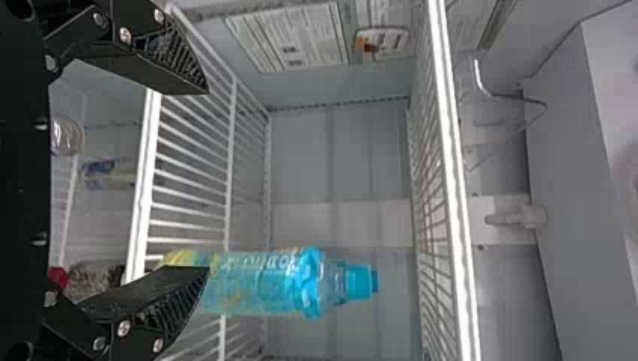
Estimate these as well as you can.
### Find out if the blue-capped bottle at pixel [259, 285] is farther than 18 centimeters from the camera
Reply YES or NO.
YES.

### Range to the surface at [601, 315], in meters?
0.390 meters.

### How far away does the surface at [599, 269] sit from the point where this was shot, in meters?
0.387 meters.

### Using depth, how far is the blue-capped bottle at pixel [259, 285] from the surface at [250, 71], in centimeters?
35.5 centimeters.

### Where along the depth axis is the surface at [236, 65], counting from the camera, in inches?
19.5 inches.

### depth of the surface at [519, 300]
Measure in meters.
0.527 meters.

